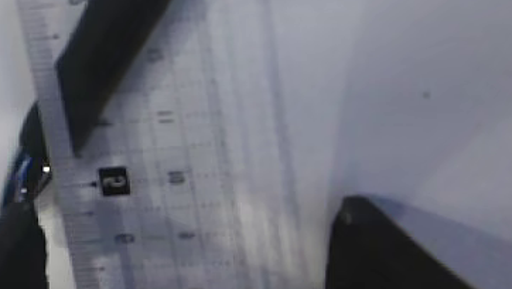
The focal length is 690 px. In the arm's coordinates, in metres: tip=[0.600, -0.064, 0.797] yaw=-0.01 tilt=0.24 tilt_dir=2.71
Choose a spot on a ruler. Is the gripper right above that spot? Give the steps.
Ruler: pixel (180, 252)
Going straight down, the gripper lands at: (184, 219)
Gap right in the image ≈ 0.001 m
Gap up in the image ≈ -0.004 m
Image right, in the arm's axes = (cos(yaw), sin(yaw)) = (cos(-0.01), sin(-0.01)) = (1.000, -0.010)
Image up, in the arm's axes = (-sin(yaw), cos(yaw)) = (0.010, 1.000)
Move = gap right × image right + gap up × image up = 0.001 × (1.000, -0.010) + (-0.004) × (0.010, 1.000) = (0.001, -0.004) m
Goal = tip + move = (0.600, -0.064) + (0.001, -0.004) = (0.601, -0.068) m
Length of the move = √(0.001² + (-0.004)²) = 0.004 m
Lined up (within 0.02 m)? 0.004 < 0.02, so yes
